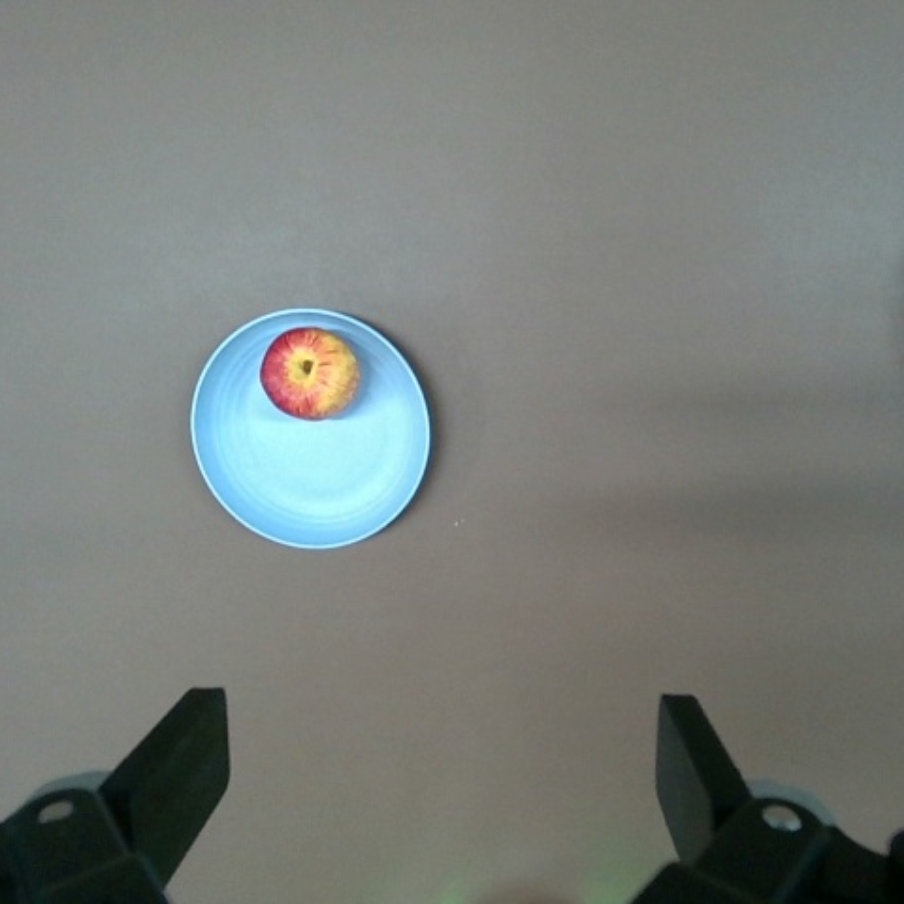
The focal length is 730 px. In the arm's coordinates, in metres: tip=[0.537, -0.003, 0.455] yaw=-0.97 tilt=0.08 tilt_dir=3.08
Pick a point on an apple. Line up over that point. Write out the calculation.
Apple: pixel (309, 366)
Where the gripper would land: (503, 452)
Error right in the image ≈ -0.144 m
Error up in the image ≈ 0.077 m
Image right, in the arm's axes = (cos(yaw), sin(yaw)) = (cos(-0.97), sin(-0.97)) = (0.565, -0.825)
Image up, in the arm's axes = (-sin(yaw), cos(yaw)) = (0.825, 0.565)
Move = error right · image right + error up · image up = -0.144 · (0.565, -0.825) + 0.077 · (0.825, 0.565) = (-0.018, 0.162) m
Target = tip + move = (0.537, -0.003) + (-0.018, 0.162) = (0.519, 0.159) m
Length of the move = √((-0.018)² + 0.162²) = 0.163 m
Lined up before moving (within 0.02 m)? 0.163 ≥ 0.02, so no
